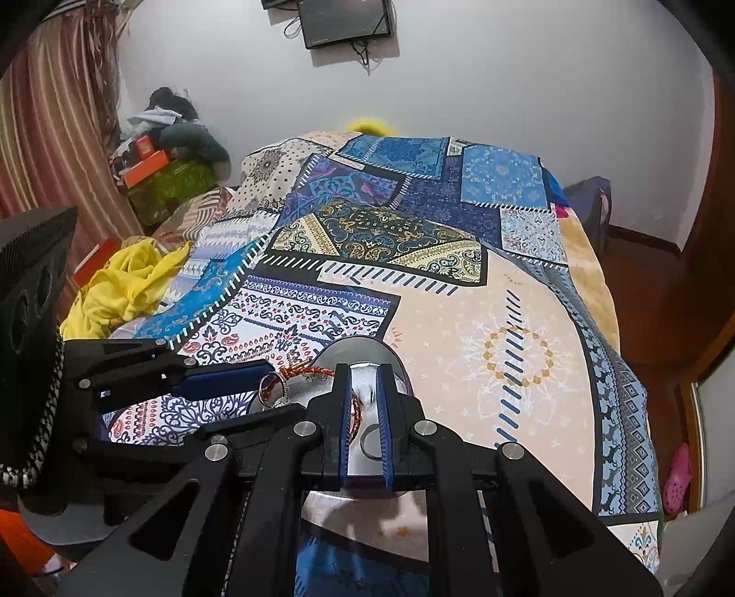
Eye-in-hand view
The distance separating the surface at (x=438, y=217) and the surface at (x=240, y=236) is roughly 37.6 cm.
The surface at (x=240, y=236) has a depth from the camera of 51.4 cm.
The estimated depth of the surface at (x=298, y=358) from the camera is 22.2 cm.
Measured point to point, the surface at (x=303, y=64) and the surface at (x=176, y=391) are 149.3 cm apart.
